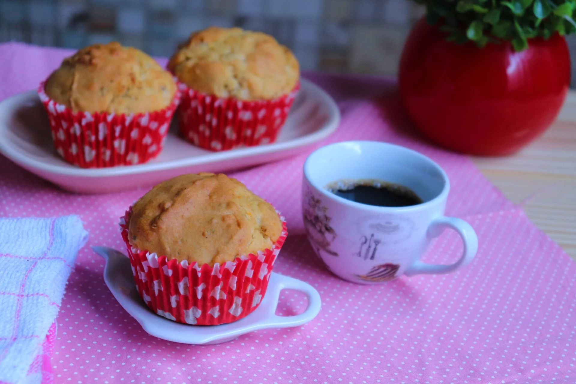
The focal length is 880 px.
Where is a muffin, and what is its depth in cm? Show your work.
Pixel: (202, 248)
Edge pixels: (122, 236), (274, 258)
Size in the image = √((274 - 122)² + (258 - 236)²) = 154 px
True size ≈ 7.0 cm
Depth = focal length × true size / size in the image = 880 × 7.0 / 154 = 40.0 cm
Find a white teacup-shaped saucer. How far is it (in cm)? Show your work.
Pixel: (202, 333)
Edge pixels: (111, 291), (311, 319)
Size in the image = √((311 - 111)² + (319 - 291)²) = 202 px
True size ≈ 9.4 cm
Depth = focal length × true size / size in the image = 880 × 9.4 / 202 = 41.0 cm
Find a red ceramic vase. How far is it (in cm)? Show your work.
Pixel: (481, 90)
Edge pixels: (400, 85), (565, 95)
Size in the image = √((565 - 400)² + (95 - 85)²) = 165 px
True size ≈ 10.8 cm
Depth = focal length × true size / size in the image = 880 × 10.8 / 165 = 57.6 cm
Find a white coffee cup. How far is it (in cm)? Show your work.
Pixel: (376, 226)
Edge pixels: (303, 181), (473, 255)
Size in the image = √((473 - 303)² + (255 - 181)²) = 185 px
True size ≈ 9.3 cm
Depth = focal length × true size / size in the image = 880 × 9.3 / 185 = 44.2 cm
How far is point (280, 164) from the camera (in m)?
0.565
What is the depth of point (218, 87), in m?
0.546
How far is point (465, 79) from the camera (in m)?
0.560
